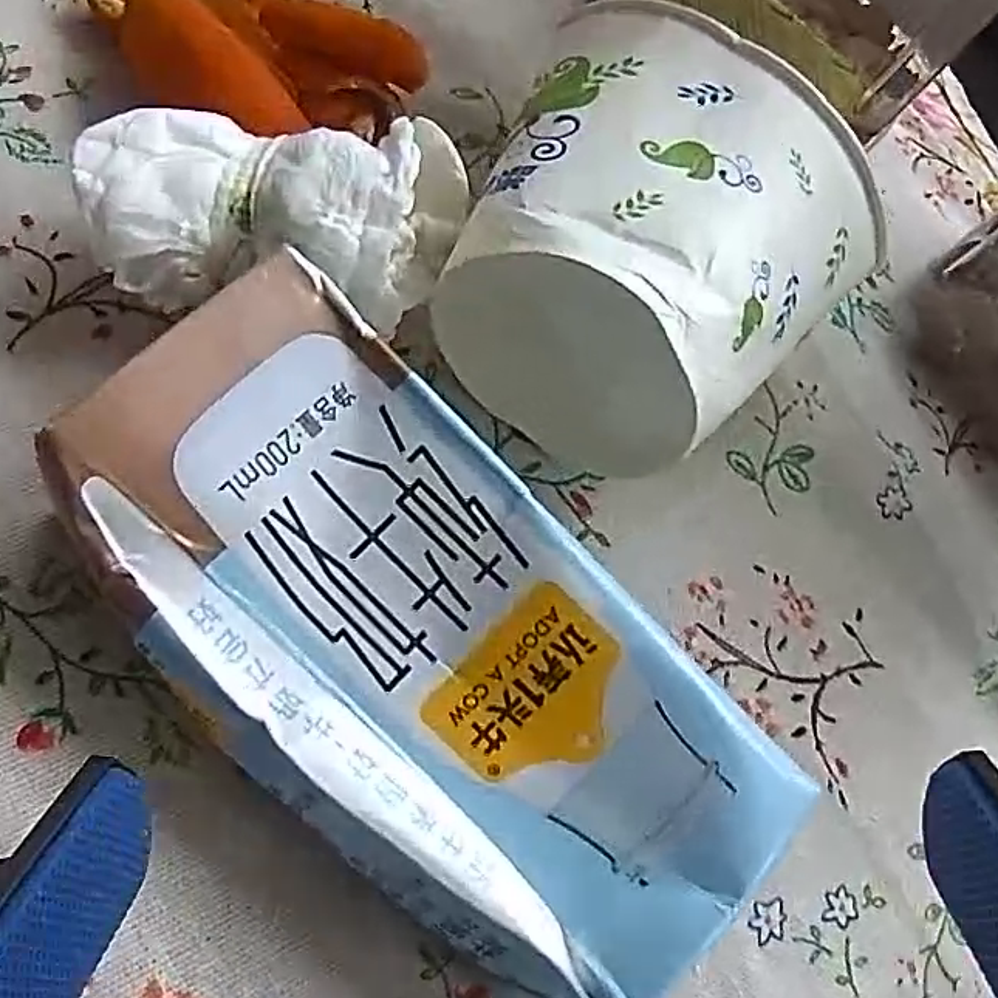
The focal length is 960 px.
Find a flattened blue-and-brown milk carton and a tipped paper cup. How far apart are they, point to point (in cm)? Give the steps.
Flattened blue-and-brown milk carton: pixel (420, 639), depth ≈ 13.3 cm
Tipped paper cup: pixel (664, 237), depth ≈ 15.0 cm
Difference across the image ≈ 7.2 cm
Depth difference = 15.0 - 13.3 = 1.7 cm
Straight-line distance = sqrt(difference across the image^2 + depth difference^2) = sqrt(7.2^2 + 1.7^2) = 7.4 cm
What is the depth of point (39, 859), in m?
0.09
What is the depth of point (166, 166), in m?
0.14
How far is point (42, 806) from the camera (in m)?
0.12
